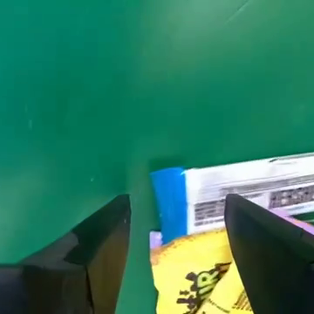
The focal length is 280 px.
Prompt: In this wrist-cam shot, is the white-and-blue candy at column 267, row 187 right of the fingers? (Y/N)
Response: Y

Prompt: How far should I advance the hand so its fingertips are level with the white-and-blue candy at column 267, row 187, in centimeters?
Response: 1

